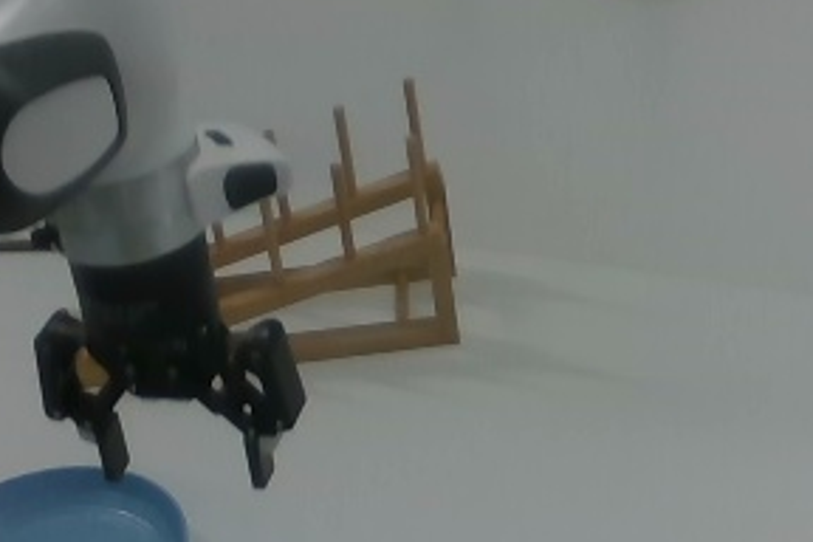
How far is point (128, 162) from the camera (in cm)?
85.3
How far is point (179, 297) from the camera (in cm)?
90.7
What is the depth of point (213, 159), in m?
0.887
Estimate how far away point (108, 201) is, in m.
0.859
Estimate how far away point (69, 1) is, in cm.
79.6
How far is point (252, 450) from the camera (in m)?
0.969
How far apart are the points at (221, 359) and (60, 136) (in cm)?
19.7
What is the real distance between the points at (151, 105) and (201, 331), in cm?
14.0
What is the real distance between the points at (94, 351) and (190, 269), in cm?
8.9
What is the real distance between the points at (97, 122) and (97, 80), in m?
0.020
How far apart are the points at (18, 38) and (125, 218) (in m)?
0.122
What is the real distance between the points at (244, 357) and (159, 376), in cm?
5.2
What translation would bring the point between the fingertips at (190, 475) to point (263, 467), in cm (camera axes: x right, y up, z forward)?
4.5, 0.7, -2.6
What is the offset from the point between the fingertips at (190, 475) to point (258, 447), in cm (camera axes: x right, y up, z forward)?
4.3, 1.9, -3.4
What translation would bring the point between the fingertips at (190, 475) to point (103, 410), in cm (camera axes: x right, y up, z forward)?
-4.6, 4.0, -2.8
